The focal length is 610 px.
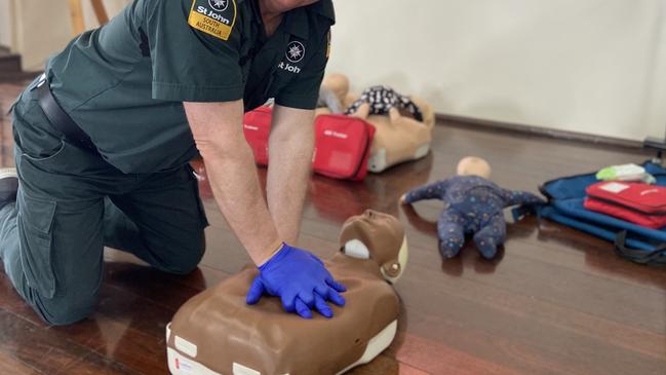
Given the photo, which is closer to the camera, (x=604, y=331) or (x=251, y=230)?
(x=251, y=230)

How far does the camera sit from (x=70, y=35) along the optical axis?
154 inches

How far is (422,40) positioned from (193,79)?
7.64 ft

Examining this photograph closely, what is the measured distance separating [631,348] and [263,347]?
29.5 inches

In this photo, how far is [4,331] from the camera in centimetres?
121

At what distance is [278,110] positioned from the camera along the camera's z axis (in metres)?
1.23

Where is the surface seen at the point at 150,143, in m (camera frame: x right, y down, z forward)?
(-0.33, -0.08, 1.11)

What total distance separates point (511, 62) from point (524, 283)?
164 cm

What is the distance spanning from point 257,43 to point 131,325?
635mm

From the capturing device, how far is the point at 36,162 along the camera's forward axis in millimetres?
1178

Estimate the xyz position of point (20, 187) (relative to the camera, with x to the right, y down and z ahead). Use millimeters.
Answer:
(-640, 0, 1246)

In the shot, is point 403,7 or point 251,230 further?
point 403,7

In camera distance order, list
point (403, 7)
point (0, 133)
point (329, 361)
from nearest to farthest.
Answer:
point (329, 361), point (0, 133), point (403, 7)

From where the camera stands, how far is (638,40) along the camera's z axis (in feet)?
8.36

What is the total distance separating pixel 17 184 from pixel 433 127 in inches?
77.0

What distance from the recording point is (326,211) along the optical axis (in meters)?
1.89

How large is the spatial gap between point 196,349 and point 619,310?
0.93 metres

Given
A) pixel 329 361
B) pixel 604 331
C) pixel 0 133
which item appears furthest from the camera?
pixel 0 133

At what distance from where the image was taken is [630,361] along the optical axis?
1.17m

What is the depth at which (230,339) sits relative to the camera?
98 centimetres

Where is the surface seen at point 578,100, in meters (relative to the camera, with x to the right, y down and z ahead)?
(1.10, -0.39, 2.74)

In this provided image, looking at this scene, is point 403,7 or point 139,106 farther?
point 403,7

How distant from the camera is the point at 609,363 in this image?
1.16 metres
